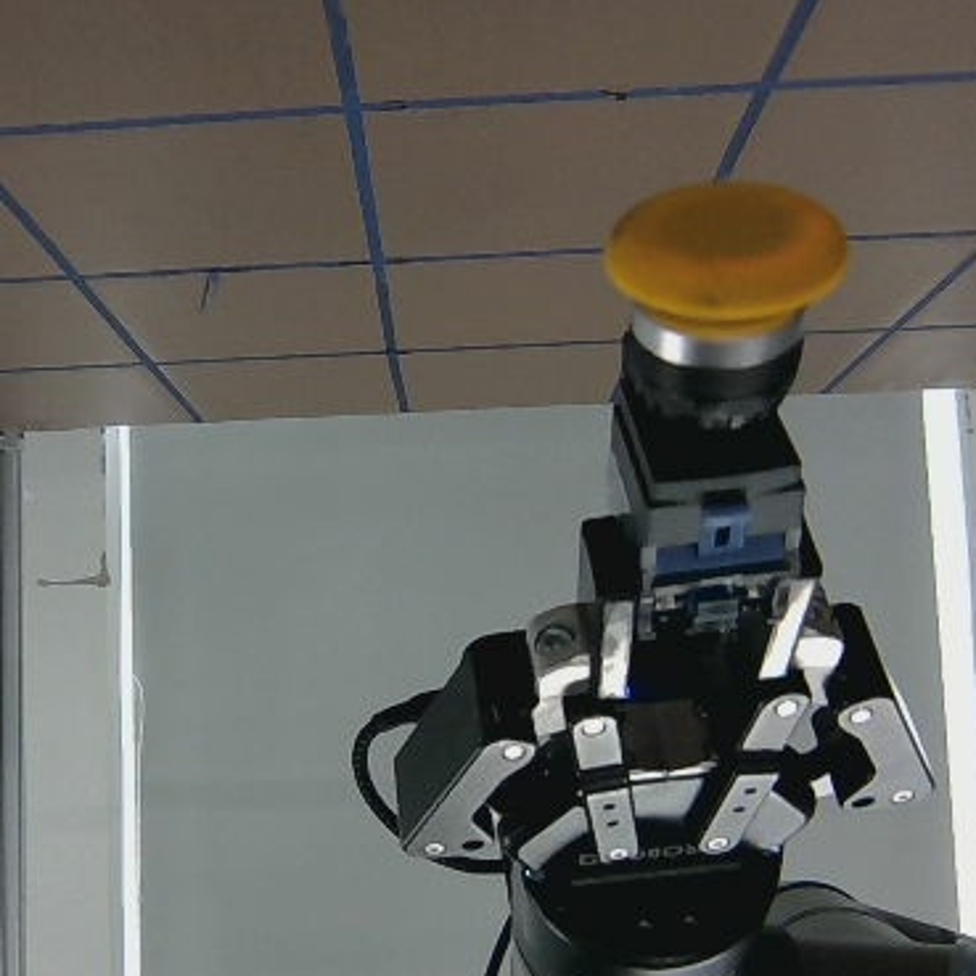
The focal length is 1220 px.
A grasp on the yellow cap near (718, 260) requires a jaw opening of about 3 cm.
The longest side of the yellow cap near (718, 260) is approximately 4 cm.
